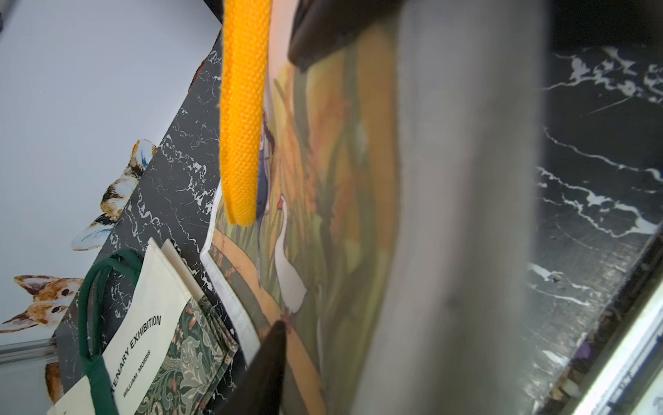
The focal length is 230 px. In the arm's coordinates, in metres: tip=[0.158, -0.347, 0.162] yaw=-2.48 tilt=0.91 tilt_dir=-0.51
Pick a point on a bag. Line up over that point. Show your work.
Bag: at (160, 368)
Spot straight below the gripper: (393, 309)
Gap right in the image ≈ -0.348 m
Gap up in the image ≈ -0.084 m
Image right, in the arm's axes = (cos(yaw), sin(yaw)) = (cos(-2.48), sin(-2.48)) = (-0.789, -0.614)
Image up, in the arm's axes = (-sin(yaw), cos(yaw)) = (0.614, -0.789)
Move = gap right × image right + gap up × image up = -0.348 × (-0.789, -0.614) + (-0.084) × (0.614, -0.789) = (0.223, 0.280) m
Target = tip + move = (0.158, -0.347) + (0.223, 0.280) = (0.381, -0.067) m
Length of the move = √(0.223² + 0.280²) = 0.358 m
Lined up before moving (within 0.02 m)? 0.358 ≥ 0.02, so no
